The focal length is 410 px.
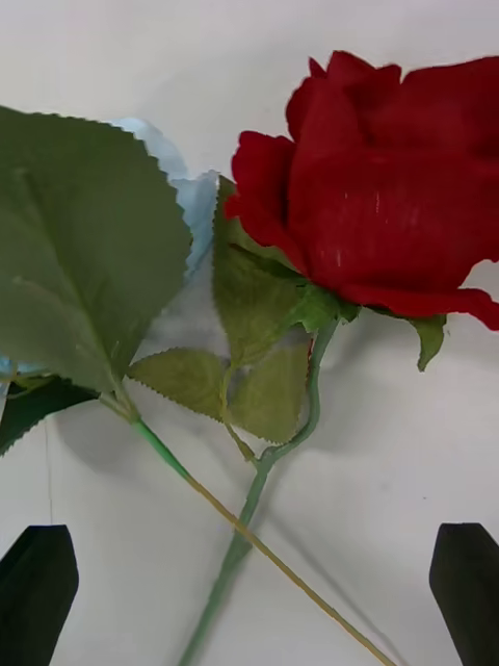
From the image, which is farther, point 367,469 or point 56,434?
point 56,434

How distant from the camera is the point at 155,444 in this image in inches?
6.69

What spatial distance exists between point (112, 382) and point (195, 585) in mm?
126

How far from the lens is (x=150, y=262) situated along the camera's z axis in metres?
0.15

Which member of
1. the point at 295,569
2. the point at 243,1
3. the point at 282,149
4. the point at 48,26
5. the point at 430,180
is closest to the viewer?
the point at 430,180

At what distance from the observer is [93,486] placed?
237 millimetres

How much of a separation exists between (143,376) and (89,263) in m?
0.07

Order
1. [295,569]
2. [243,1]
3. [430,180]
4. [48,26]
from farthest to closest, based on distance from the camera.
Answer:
[48,26]
[295,569]
[243,1]
[430,180]

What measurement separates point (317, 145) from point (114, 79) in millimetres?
147

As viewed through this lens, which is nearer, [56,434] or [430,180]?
[430,180]

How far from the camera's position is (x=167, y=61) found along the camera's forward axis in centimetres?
18.3

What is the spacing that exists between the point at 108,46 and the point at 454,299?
20.1 centimetres

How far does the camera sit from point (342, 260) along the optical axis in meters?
0.11

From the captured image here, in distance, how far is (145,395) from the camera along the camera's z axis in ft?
0.69

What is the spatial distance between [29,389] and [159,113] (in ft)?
0.46

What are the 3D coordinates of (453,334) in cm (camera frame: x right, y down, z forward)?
(7.5, 0.0, 14.5)

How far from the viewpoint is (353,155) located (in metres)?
0.10

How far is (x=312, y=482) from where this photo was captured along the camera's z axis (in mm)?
176

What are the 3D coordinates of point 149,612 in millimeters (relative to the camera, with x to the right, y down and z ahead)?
(-54, 157, 229)

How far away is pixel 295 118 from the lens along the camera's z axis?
119mm

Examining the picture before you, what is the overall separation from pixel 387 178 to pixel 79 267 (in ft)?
0.33

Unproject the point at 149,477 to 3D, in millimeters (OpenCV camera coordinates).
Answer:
(-50, 76, 216)

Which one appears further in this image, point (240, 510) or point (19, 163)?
point (240, 510)
